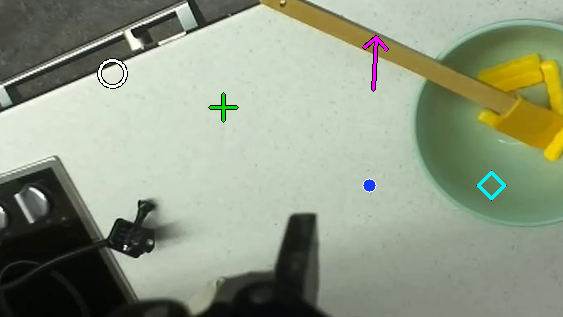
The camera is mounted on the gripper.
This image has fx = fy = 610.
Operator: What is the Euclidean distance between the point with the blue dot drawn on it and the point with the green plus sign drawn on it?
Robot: 17.2 centimeters.
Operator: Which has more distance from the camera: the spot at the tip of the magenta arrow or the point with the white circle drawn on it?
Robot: The point with the white circle drawn on it.
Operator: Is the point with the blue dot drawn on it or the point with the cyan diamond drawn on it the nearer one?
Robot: The point with the cyan diamond drawn on it.
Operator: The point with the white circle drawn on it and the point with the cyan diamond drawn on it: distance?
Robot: 41.6 centimeters.
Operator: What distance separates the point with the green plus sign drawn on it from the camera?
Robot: 64.2 centimeters.
